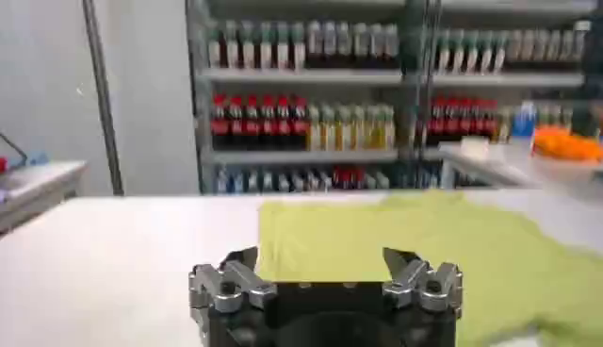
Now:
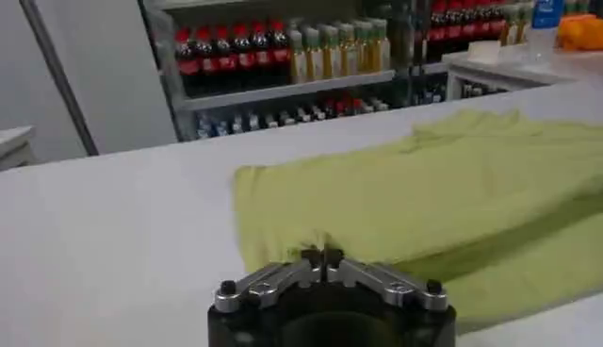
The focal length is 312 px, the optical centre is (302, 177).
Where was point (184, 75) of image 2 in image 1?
[214, 133]
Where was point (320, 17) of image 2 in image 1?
[338, 98]
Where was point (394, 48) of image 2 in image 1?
[398, 132]
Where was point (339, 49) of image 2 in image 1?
[350, 127]
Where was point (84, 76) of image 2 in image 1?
[126, 120]
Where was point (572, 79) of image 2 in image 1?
[538, 184]
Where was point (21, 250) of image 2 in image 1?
[90, 263]
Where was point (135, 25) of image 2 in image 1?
[179, 84]
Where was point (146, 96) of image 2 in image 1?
[175, 143]
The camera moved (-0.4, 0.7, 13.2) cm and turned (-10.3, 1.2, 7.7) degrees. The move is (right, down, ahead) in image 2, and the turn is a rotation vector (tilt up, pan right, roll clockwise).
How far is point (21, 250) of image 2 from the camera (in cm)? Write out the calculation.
In image 1: (90, 263)
Lens distortion: small
Corrected for the turn = (90, 263) rotated by (10.3, -1.2, -7.7) degrees = (99, 233)
Disparity in x = 99 - 21 = 78 px
Pixels from centre = 99 - 302 = -203 px
Depth = (focal length · move right - pixels from centre · move ahead) / disparity = (312 · (-0.4) - (-203) · 13.2) / 78 = (-124.8 - (-2679.6)) / 78 = 2554.8 / 78 = 32.8 cm
